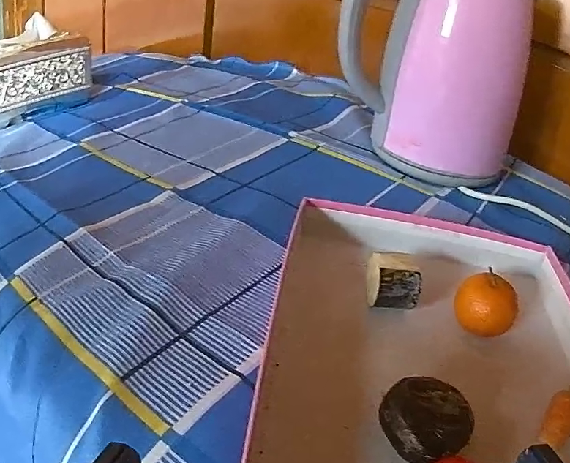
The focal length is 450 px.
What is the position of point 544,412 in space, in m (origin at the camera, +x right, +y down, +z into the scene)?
(0.141, 0.094, 0.200)

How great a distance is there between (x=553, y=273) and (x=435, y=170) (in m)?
0.169

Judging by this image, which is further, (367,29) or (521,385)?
(367,29)

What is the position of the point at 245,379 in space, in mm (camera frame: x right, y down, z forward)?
(-20, 71, 209)

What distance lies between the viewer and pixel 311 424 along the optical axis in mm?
190

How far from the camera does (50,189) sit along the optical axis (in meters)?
0.366

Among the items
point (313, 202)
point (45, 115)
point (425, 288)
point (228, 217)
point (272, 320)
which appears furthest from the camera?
point (45, 115)

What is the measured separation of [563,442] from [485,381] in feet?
0.186

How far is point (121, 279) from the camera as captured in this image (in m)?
0.265

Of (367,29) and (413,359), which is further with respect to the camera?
(367,29)

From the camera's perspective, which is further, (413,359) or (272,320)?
(413,359)

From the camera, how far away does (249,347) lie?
0.229 m

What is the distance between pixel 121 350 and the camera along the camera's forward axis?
0.217 metres

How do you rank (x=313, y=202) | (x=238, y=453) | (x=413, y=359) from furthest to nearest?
(x=313, y=202)
(x=413, y=359)
(x=238, y=453)

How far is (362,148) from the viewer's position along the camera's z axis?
0.473 meters

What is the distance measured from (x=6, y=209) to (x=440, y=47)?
39.7 centimetres

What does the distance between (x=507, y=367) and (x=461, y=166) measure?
0.233 meters

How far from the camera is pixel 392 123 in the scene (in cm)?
42.3

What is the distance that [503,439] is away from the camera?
0.186m

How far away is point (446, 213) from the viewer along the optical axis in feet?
1.220

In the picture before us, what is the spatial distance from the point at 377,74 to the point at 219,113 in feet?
0.785

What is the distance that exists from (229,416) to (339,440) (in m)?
0.052

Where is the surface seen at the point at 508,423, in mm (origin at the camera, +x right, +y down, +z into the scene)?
(114, 96, 194)
